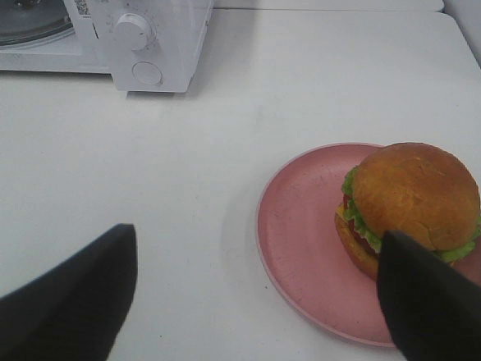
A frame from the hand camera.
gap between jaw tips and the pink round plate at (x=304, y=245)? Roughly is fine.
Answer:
roughly 26 centimeters
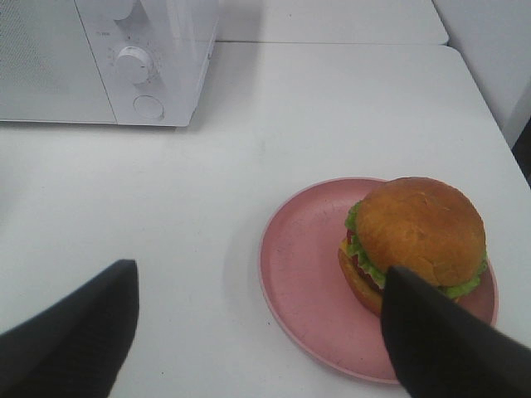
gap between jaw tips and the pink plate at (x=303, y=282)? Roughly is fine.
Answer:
roughly 26 centimeters
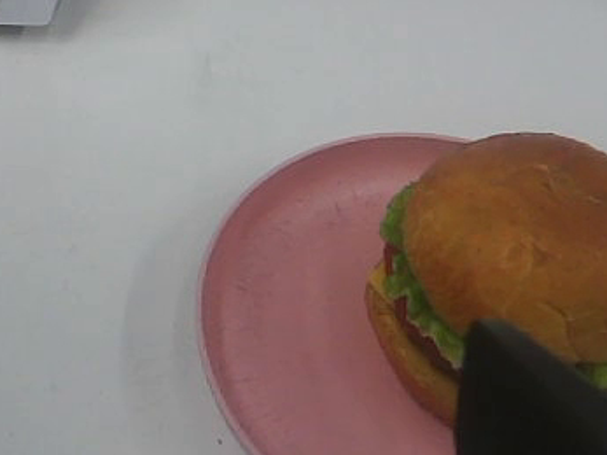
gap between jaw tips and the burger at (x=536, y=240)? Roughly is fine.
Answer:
roughly 21 centimeters
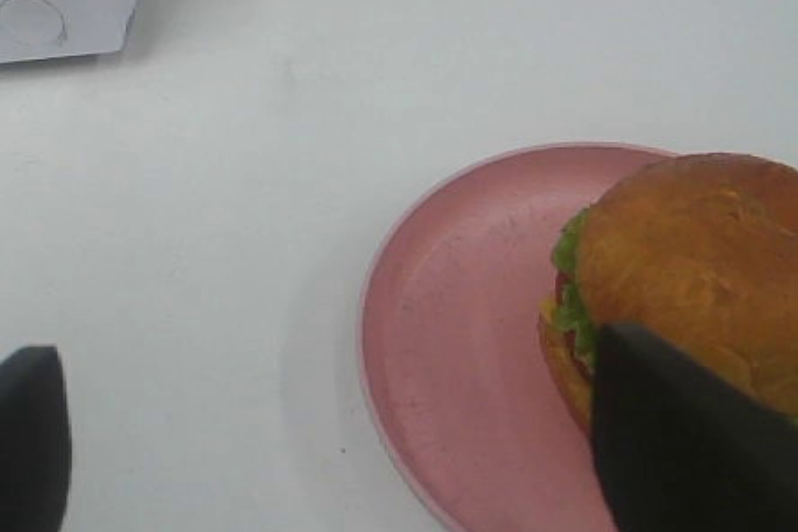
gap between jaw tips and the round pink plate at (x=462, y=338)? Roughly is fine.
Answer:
roughly 29 centimeters
